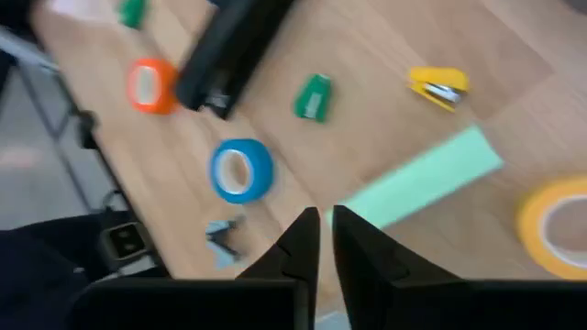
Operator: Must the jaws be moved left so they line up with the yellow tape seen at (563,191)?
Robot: No
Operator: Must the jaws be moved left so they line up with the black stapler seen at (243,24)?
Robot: Yes
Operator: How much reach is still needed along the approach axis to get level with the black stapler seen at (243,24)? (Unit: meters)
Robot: ~0.167 meters
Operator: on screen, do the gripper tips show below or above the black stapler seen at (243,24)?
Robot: Below
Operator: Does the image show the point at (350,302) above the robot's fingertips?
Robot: No
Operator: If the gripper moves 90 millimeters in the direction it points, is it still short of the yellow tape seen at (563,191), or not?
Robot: No
